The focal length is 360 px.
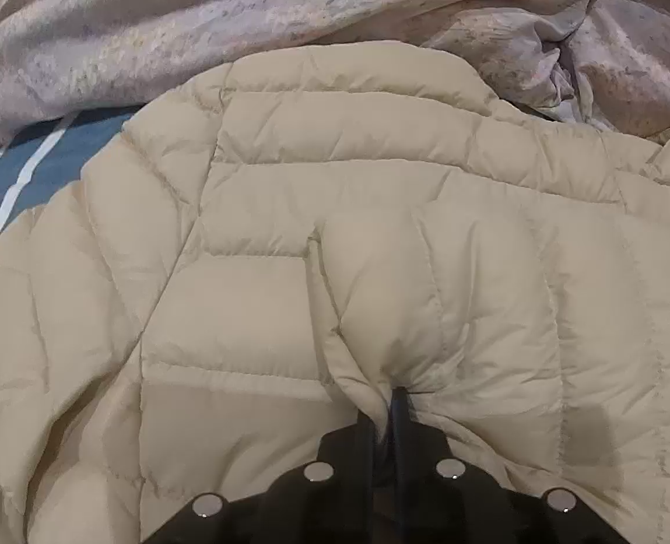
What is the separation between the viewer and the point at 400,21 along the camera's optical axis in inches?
6.79

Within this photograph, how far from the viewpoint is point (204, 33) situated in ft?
0.624

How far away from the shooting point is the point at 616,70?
0.161m

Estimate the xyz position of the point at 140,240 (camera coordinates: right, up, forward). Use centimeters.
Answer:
(-8.3, 1.5, 13.7)

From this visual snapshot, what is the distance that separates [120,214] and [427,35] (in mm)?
193

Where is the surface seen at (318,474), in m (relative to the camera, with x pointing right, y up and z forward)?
(-0.005, -0.046, 0.074)

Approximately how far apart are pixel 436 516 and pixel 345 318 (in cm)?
6.6

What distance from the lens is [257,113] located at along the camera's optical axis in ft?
0.526

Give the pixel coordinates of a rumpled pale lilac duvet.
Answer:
(276, 9)

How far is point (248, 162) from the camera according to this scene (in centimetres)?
15.5

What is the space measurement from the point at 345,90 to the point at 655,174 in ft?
0.628

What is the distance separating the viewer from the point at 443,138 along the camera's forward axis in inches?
5.89

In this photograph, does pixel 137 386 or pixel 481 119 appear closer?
pixel 137 386

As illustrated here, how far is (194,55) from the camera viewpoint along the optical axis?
19.7 centimetres

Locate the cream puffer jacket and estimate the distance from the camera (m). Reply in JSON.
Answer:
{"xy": [359, 260], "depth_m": 0.117}

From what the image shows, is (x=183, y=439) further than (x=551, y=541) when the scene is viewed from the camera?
Yes

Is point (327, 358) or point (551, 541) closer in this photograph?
point (551, 541)

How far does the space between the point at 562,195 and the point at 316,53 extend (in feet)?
0.479

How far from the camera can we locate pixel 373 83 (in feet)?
0.526
